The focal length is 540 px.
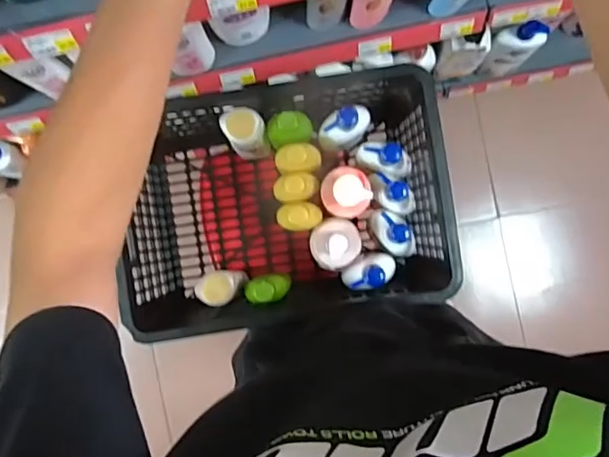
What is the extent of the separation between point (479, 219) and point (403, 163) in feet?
2.316

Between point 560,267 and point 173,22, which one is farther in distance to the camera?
point 560,267

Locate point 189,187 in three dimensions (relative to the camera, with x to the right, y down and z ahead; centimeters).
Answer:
(-22.2, -7.9, 103.7)

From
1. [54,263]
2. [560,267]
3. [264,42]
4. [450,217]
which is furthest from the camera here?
[560,267]

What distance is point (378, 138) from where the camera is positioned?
3.380 feet

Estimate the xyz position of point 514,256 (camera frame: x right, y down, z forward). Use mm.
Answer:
(598, 81, 1534)

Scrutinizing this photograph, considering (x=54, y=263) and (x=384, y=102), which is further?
(x=384, y=102)

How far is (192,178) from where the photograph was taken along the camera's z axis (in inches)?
40.73

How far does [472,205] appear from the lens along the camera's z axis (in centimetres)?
148.5

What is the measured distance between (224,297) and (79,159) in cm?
52.1

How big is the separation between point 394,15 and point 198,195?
0.490m

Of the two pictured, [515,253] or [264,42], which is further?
[515,253]

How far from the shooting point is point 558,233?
4.723 ft

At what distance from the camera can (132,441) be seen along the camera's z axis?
29.8 cm

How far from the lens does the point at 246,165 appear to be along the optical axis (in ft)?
3.378

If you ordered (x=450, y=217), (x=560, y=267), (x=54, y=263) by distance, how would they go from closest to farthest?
(x=54, y=263), (x=450, y=217), (x=560, y=267)

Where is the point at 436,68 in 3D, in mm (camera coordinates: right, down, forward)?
(298, -361, 1213)

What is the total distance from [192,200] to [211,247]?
0.322 ft

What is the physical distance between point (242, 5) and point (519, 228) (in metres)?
1.109

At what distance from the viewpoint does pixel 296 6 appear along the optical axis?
0.921 meters

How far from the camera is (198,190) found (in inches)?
40.86

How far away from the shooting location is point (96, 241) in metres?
0.324

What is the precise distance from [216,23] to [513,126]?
2.951ft
